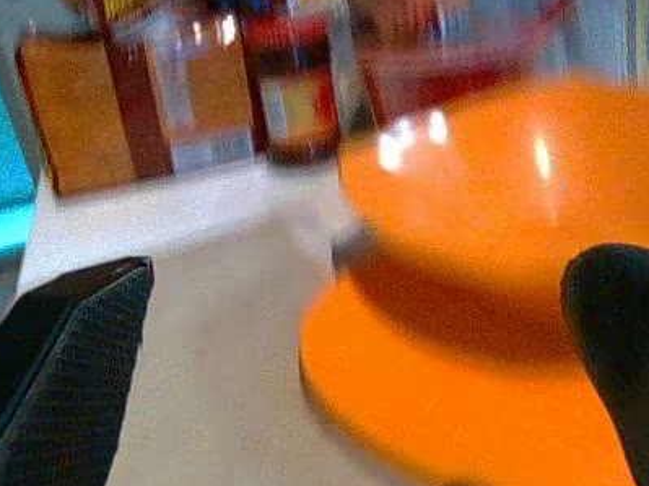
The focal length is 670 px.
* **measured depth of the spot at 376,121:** 44.1 centimetres
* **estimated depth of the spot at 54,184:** 49.3 centimetres
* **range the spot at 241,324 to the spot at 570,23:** 34.1 centimetres
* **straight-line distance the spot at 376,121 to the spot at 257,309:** 18.0 centimetres
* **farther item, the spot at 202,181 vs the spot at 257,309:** the spot at 202,181
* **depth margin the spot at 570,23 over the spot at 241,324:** 16.7 centimetres
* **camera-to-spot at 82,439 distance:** 7.7 centimetres
